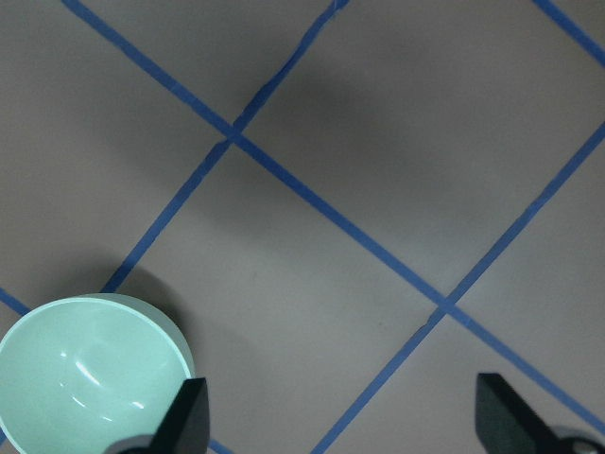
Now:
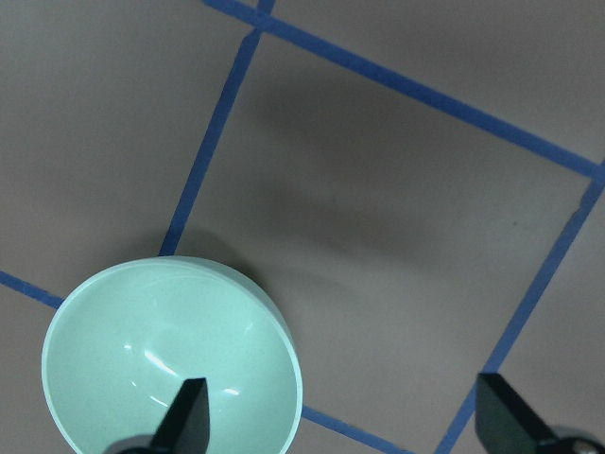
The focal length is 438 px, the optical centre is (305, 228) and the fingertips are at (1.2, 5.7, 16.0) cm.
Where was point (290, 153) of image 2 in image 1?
[229, 235]
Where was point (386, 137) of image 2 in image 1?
[302, 242]
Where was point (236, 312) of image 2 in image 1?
[155, 345]
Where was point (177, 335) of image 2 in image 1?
[105, 352]
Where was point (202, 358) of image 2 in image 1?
[121, 373]
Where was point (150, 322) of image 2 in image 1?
[86, 337]
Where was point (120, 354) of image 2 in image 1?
[56, 359]
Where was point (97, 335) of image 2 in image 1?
[43, 342]
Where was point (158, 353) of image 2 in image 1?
[86, 363]
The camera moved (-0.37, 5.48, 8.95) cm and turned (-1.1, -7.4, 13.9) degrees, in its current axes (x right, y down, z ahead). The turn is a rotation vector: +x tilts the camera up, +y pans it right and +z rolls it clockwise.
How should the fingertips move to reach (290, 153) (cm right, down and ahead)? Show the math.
In image 1: (229, 235)
Lens distortion: small
Corrected for the turn = (229, 235) rotated by (1.1, 7.4, -13.9) degrees = (289, 238)
Parallax in y = 238 - 153 = 85 px
Pixels from centre = 238 - 228 = 10 px
Depth = (focal length * move down - pixels from centre * move ahead) / parallax = (438 * 5.48 - 10 * 8.95) / 85 = (2400.24 - 89.5) / 85 = 2310.74 / 85 = 27.2 cm
Right of the camera = (x - centre x) * depth / focal length = (290 - 305) * 27.2 / 438 = -0.9 cm
Down from the camera = (y - centre y) * depth / focal length = (153 - 228) * 27.2 / 438 = -4.7 cm
Offset = (right, down, depth) - fingertips = (-0.9, -4.7, 27.2) - (1.2, 5.7, 16.0) = (-2.1, -10.4, 11.2) cm
Between the fingers? no
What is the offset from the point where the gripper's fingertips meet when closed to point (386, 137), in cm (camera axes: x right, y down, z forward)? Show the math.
In image 1: (302, 242)
Lens distortion: small
Corrected for the turn = (302, 242) rotated by (1.1, 7.4, -13.9) degrees = (361, 227)
Parallax in y = 227 - 137 = 90 px
Pixels from centre = 227 - 228 = -1 px
Depth = (focal length * move down - pixels from centre * move ahead) / parallax = (438 * 5.48 - (-1) * 8.95) / 90 = (2400.24 - (-8.95)) / 90 = 2409.19 / 90 = 26.8 cm
Right of the camera = (x - centre x) * depth / focal length = (386 - 305) * 26.8 / 438 = 5.0 cm
Down from the camera = (y - centre y) * depth / focal length = (137 - 228) * 26.8 / 438 = -5.6 cm
Offset = (right, down, depth) - fingertips = (5.0, -5.6, 26.8) - (1.2, 5.7, 16.0) = (3.8, -11.3, 10.8) cm
Between the fingers? no
